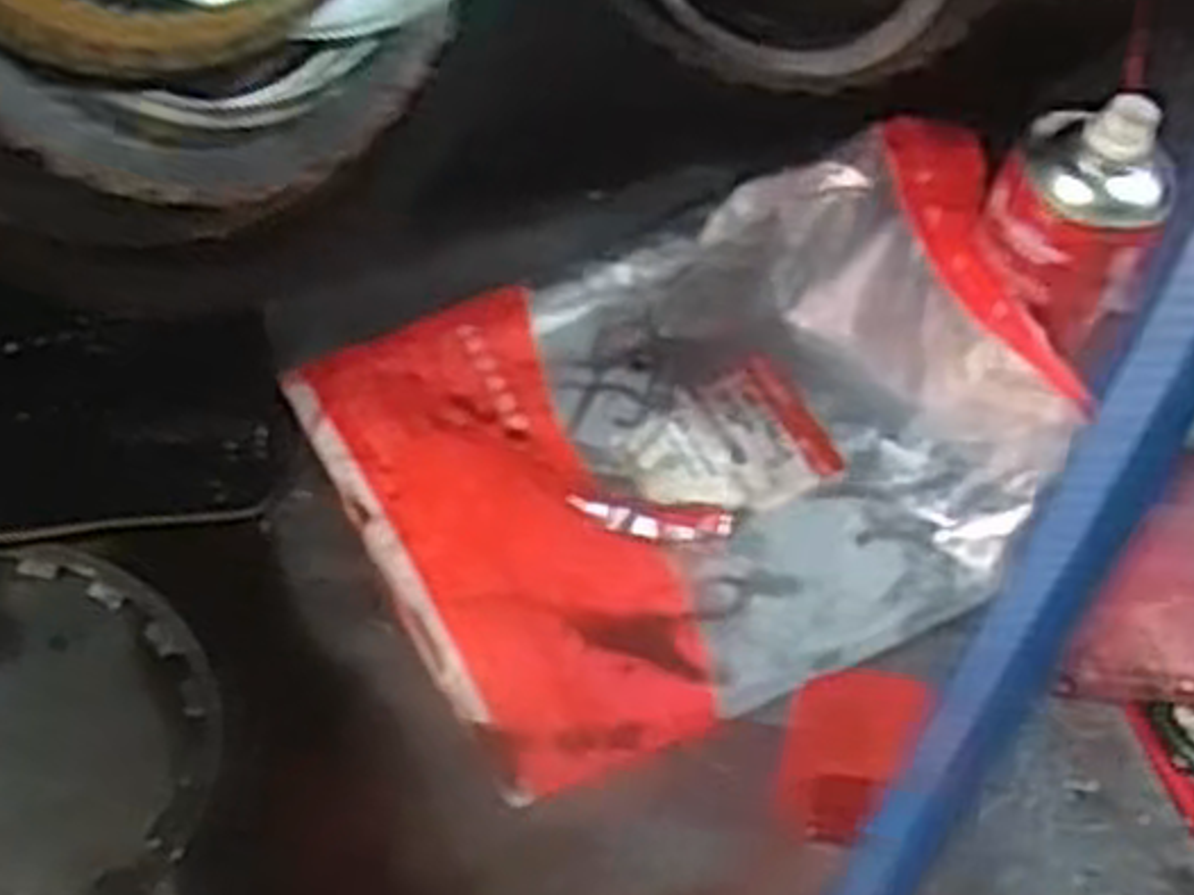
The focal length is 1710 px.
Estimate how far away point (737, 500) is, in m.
0.740
